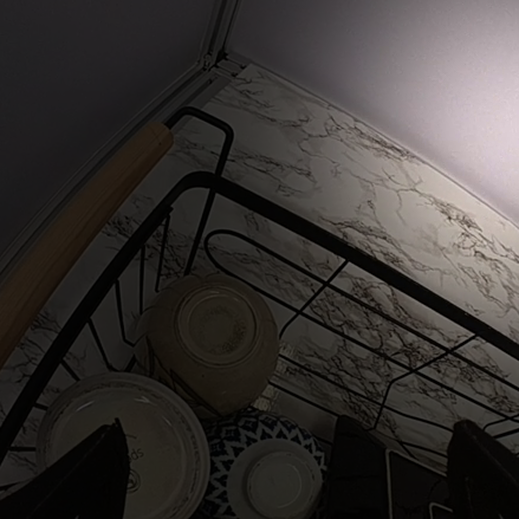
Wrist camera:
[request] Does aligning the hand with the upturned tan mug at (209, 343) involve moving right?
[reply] no
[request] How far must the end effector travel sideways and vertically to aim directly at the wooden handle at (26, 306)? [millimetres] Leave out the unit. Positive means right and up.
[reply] [-95, 14]
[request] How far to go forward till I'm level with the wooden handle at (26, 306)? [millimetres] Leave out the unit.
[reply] 41
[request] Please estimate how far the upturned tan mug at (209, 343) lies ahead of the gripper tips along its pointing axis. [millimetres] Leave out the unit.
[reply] 145
